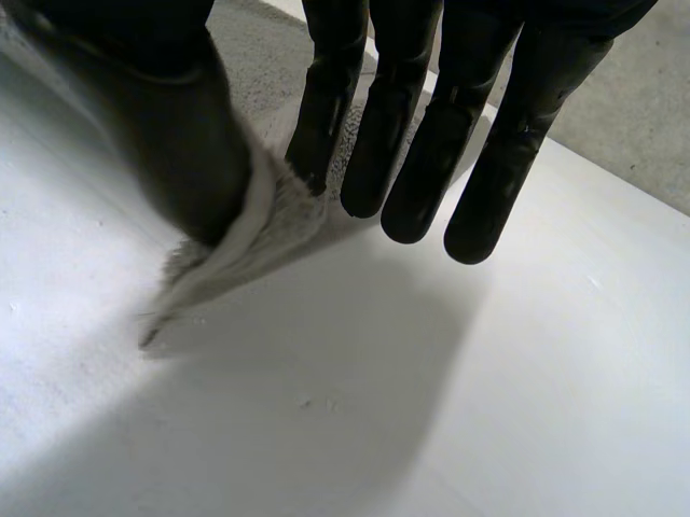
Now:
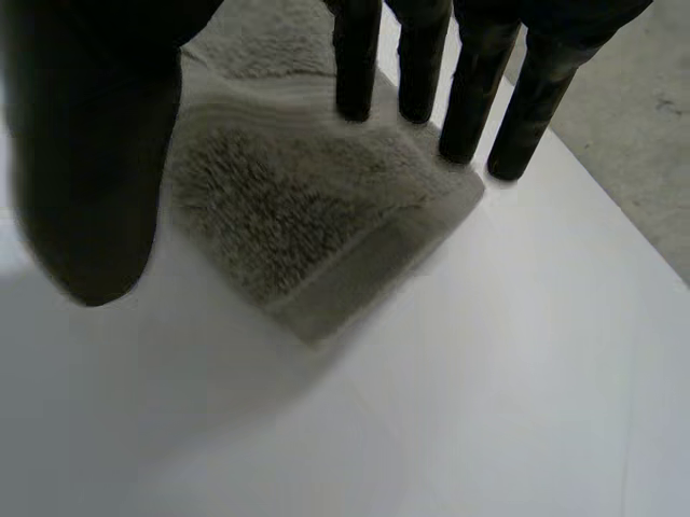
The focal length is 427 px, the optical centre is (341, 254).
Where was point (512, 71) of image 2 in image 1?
hidden
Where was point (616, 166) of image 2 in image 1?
[672, 178]
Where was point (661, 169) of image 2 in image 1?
out of view
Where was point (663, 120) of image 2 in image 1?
out of view
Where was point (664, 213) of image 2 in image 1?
out of view
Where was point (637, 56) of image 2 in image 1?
[656, 68]
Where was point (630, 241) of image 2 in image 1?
out of view
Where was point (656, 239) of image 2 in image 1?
out of view
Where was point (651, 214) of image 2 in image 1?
out of view
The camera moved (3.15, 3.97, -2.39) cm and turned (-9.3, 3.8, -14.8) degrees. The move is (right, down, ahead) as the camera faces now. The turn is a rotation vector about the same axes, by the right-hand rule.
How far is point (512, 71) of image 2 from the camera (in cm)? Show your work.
Match in image 1: hidden, so can't triangulate
Depth by eye ≈ 56.8 cm
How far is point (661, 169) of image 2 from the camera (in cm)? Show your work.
Match in image 1: out of view, so can't triangulate
Depth by eye ≈ 51.8 cm
